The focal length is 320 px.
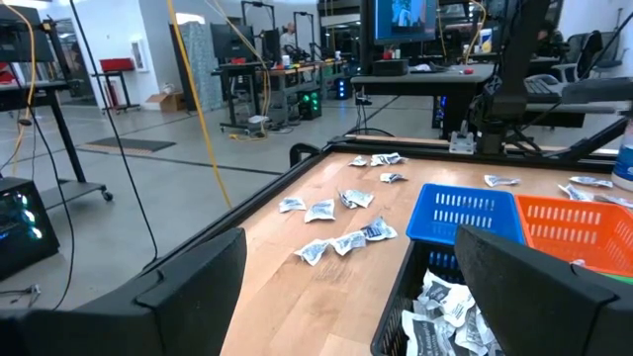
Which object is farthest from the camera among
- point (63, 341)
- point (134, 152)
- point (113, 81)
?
point (113, 81)

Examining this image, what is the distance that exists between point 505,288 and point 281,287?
30.5 cm

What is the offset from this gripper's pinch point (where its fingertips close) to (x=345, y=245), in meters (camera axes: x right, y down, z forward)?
(0.024, 0.065, 0.308)

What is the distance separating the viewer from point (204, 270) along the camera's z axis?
0.251 feet

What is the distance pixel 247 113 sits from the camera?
186.35 inches

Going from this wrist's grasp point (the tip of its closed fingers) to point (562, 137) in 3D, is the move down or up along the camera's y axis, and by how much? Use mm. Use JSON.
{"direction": "up", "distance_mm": 144}

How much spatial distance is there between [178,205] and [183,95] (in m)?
3.473

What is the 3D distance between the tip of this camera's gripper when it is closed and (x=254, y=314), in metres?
0.253

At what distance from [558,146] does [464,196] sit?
0.534 m

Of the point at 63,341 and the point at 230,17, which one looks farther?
the point at 230,17

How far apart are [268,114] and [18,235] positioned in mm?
3130

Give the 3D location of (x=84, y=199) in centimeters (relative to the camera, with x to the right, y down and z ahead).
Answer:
(-185.8, 14.1, 251.0)

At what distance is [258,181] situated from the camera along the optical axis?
2.610m

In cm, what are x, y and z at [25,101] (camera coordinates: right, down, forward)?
(-191.6, -52.2, 206.5)

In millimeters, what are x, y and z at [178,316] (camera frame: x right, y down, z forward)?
(-29, 28, 66)

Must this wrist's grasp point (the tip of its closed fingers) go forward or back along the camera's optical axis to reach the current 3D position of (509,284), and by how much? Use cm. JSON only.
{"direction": "back", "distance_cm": 3.0}

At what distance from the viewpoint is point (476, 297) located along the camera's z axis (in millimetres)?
95

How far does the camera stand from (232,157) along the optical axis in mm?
3221

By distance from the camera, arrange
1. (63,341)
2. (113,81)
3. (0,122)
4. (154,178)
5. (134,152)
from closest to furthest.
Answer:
(63,341), (154,178), (134,152), (0,122), (113,81)

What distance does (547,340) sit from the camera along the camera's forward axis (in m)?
0.069

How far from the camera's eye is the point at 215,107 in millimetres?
4742

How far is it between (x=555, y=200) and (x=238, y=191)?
225.7 centimetres

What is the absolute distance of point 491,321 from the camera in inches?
3.46

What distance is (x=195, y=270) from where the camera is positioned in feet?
0.243

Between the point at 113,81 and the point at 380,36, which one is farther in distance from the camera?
the point at 113,81

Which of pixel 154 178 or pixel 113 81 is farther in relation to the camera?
pixel 113 81

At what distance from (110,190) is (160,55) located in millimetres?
3063
